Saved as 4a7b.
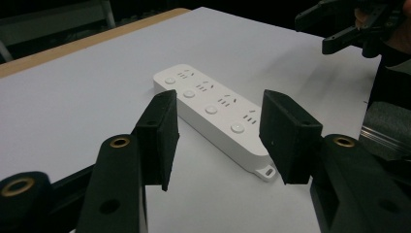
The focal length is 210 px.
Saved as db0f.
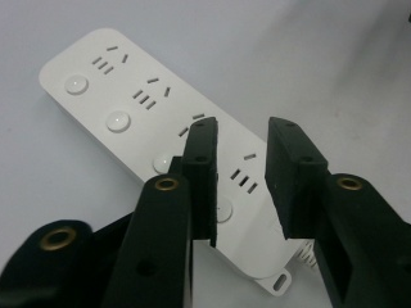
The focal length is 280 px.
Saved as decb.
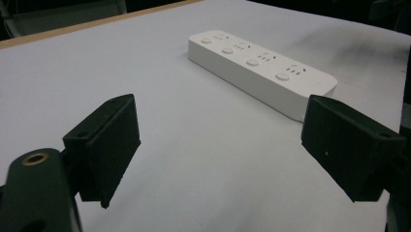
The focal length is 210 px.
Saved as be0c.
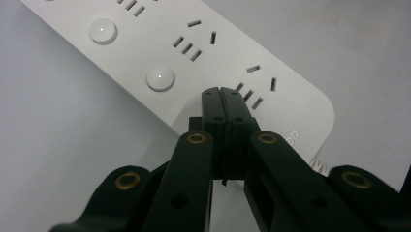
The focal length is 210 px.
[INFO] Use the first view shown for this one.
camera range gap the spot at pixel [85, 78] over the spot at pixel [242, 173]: 12.7 cm.
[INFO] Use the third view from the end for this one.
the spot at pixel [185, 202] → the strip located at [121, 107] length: 13.2 cm.
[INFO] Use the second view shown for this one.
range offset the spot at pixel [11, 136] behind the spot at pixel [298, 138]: 12.3 cm.
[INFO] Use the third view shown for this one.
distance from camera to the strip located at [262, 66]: 25.3 cm.
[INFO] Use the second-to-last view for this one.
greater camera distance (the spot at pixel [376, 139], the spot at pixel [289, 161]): The spot at pixel [289, 161].
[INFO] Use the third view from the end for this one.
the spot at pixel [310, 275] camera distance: 17.0 cm.
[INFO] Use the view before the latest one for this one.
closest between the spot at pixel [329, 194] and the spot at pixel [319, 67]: The spot at pixel [329, 194].
